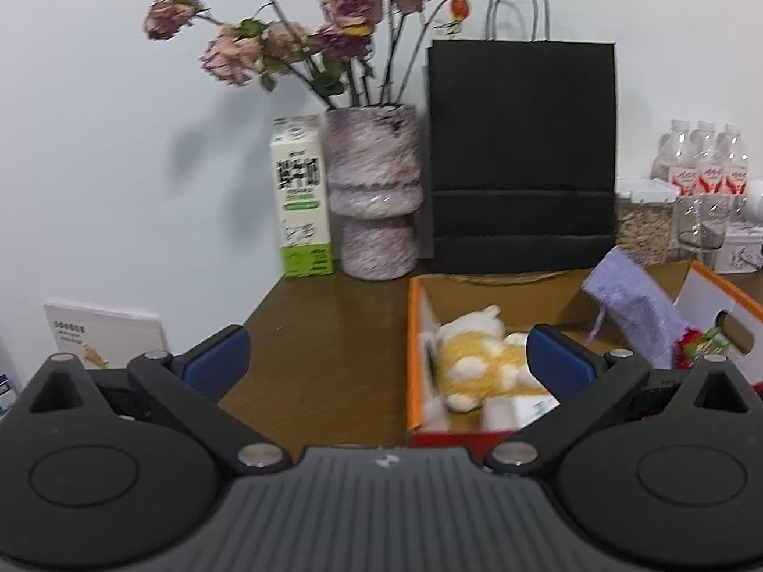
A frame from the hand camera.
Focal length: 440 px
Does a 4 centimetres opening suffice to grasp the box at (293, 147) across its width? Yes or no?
no
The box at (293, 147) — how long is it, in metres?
approximately 0.234 metres
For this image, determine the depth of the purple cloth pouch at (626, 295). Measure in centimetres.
approximately 36.7 centimetres
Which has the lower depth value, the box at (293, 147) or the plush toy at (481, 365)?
the plush toy
